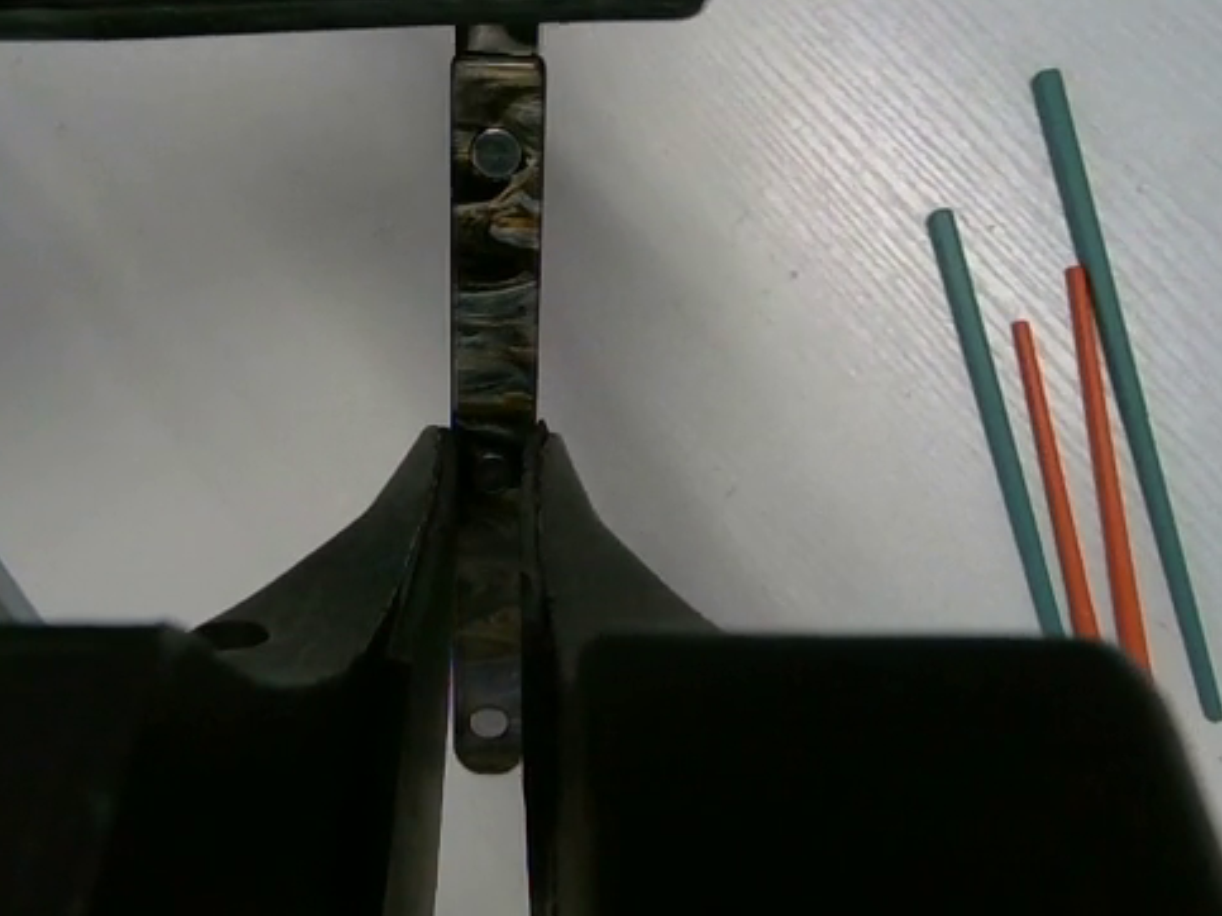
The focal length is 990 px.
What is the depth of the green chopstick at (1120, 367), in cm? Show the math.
True span: about 18.9 cm
Edge pixels: (1043, 71), (1212, 720)
Span in pixels = sqrt((1212 - 1043)^2 + (720 - 71)^2) = 671 px
Distance = focal length * true span / span in pixels = 990 * 18.9 / 671 = 27.9 cm
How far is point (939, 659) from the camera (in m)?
0.034
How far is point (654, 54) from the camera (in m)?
0.318
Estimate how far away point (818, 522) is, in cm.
30.3
